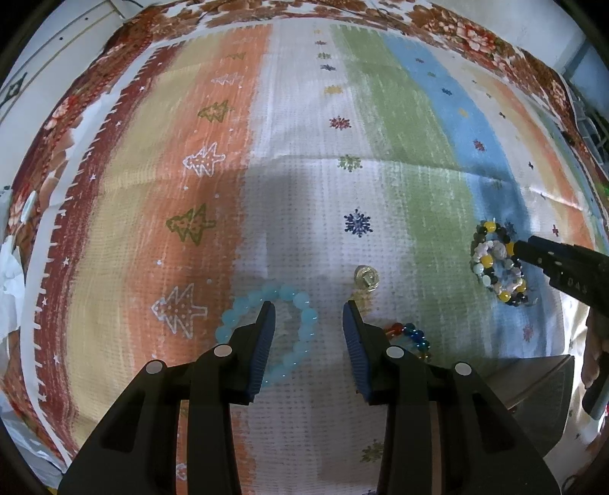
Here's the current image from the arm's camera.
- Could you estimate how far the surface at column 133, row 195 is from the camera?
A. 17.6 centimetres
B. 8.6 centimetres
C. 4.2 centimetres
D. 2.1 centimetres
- A
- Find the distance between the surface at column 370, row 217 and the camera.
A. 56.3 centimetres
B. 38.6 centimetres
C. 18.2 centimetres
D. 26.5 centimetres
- C
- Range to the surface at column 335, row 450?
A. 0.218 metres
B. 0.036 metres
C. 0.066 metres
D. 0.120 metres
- D
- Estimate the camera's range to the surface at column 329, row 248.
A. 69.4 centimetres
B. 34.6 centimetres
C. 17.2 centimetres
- C
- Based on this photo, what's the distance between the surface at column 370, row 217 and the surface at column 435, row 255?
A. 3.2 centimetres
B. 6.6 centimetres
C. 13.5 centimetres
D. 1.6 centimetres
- B
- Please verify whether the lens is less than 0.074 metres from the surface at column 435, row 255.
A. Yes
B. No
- B
